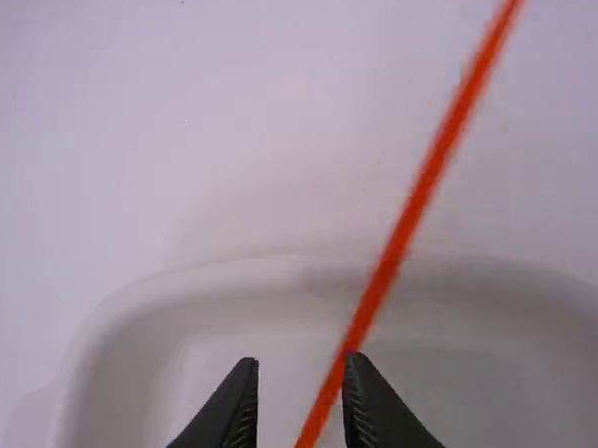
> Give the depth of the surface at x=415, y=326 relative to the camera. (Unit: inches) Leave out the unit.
5.7
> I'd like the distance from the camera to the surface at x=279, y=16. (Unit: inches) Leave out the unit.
8.3
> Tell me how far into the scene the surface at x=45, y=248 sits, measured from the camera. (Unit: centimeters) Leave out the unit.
22.7
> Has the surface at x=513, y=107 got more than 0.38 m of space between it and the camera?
No.
